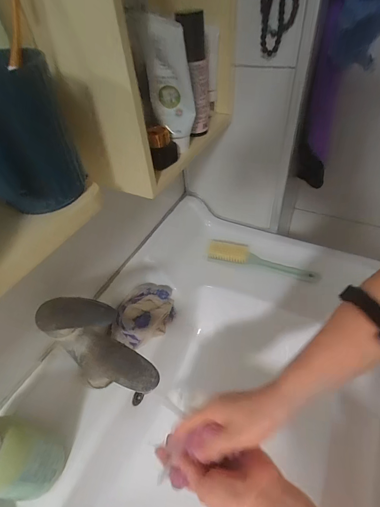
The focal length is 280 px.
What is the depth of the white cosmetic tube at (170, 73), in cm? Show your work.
Endpoints: (158, 15), (180, 152)
Actual size ≈ 16.4 cm
Size in pixels = √((180 - 158)² + (152 - 15)²) = 139 px
Depth = focal length · actual size / size in pixels = 280 · 16.4 / 139 = 33.0 cm
